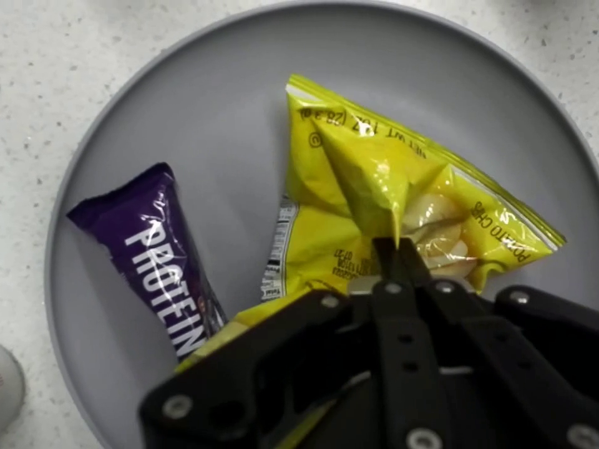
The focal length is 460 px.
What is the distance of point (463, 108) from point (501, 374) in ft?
0.499

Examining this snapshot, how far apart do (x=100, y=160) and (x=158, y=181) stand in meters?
0.030

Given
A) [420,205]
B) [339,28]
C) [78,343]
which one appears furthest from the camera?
[78,343]

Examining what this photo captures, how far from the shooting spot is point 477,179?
175 millimetres

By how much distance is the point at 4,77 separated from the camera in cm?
21.6

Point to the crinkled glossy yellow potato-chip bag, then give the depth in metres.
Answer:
(355, 206), 0.170 metres

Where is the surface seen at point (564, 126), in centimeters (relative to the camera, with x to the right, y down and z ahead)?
(11.6, -4.3, 19.6)

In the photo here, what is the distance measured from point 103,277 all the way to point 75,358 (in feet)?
0.135

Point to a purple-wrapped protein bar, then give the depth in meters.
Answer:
(156, 259), 0.199 meters

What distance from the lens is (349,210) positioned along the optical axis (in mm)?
175

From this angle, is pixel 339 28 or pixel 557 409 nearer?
pixel 557 409

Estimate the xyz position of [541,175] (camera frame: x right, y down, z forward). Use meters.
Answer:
(0.113, -0.023, 0.209)

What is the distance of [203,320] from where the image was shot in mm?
201

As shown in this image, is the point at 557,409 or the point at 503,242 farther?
the point at 503,242

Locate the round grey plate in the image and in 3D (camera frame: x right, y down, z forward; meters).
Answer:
[219, 106], at (-0.037, -0.055, 0.211)

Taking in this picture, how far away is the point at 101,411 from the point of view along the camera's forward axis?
227mm

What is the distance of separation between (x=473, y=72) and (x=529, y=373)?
0.155 metres

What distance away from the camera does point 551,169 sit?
20.7 cm

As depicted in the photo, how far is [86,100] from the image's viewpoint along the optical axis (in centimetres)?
21.7

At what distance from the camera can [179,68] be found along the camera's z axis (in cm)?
20.1
